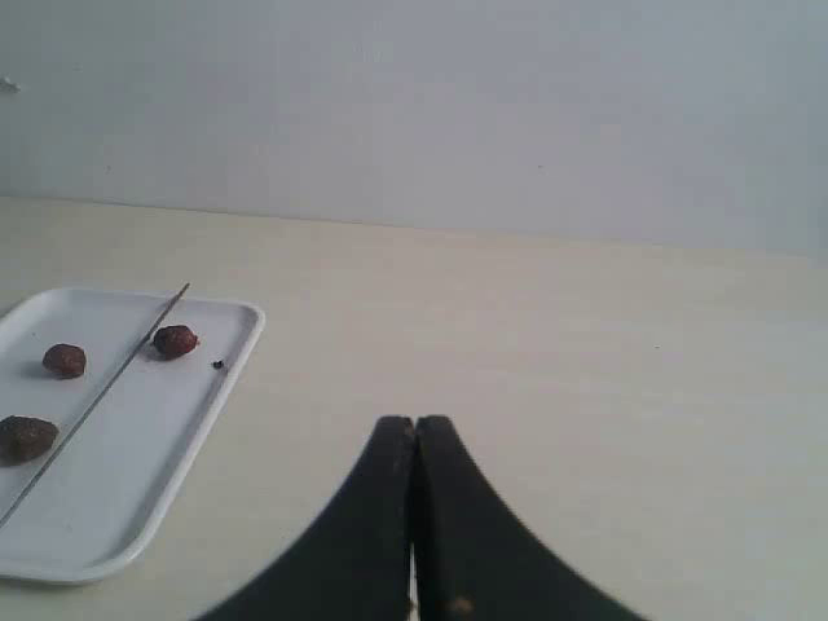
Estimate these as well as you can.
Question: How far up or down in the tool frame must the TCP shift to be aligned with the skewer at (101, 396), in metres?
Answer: Down: 0.146 metres.

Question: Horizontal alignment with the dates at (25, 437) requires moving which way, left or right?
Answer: Left.

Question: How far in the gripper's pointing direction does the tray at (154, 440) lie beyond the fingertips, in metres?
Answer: 0.241 metres.

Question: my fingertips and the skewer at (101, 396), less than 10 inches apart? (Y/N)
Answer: N.

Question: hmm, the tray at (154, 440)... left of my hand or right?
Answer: Left.

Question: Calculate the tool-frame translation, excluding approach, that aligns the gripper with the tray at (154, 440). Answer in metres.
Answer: Left: 0.158 metres, then down: 0.156 metres.

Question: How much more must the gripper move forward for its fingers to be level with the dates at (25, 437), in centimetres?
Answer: 21.9 centimetres.

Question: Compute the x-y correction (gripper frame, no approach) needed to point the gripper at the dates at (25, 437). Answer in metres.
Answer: Left: 0.222 metres, then down: 0.138 metres.

